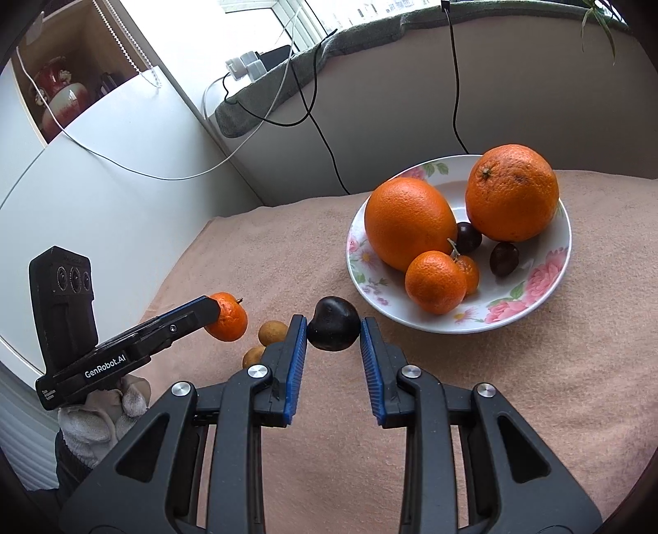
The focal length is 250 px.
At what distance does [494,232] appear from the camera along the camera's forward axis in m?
0.138

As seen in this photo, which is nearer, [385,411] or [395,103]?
[385,411]

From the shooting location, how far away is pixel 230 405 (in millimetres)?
61

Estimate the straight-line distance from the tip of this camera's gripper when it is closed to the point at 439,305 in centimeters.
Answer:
5.9

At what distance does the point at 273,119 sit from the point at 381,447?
49.1cm

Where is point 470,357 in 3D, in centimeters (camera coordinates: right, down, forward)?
(8.7, 6.2, 13.2)

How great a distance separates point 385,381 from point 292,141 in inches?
18.03

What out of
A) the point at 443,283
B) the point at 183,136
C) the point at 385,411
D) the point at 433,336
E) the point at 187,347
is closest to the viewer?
the point at 385,411

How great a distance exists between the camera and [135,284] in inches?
14.50

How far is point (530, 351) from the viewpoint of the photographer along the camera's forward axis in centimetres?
11.1

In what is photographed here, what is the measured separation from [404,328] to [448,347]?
35mm

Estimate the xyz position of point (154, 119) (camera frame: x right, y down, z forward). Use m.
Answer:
(-0.365, -0.291, 0.370)

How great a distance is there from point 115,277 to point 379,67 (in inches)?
21.67

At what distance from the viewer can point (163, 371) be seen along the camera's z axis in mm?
258

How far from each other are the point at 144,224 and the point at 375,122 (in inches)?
17.74

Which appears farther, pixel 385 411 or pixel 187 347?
pixel 187 347

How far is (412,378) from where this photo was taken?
0.242ft

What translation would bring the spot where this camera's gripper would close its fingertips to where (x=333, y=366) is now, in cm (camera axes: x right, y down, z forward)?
(0.1, 4.3, 4.7)

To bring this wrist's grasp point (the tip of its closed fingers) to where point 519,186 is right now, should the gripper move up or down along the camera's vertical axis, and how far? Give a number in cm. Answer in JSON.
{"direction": "up", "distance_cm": 7.9}

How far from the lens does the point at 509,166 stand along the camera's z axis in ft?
0.387

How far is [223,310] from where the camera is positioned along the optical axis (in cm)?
17.7

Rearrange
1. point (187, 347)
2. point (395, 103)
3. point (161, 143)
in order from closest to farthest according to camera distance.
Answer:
1. point (187, 347)
2. point (395, 103)
3. point (161, 143)

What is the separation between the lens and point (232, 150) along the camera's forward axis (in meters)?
0.513

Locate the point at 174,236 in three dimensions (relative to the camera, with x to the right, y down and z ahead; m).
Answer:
(-0.315, -0.046, 0.442)

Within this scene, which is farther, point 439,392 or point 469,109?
point 469,109

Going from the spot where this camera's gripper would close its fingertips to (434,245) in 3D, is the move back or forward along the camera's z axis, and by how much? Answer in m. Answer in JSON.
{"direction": "forward", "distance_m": 0.019}

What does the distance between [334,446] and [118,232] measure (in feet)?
1.542
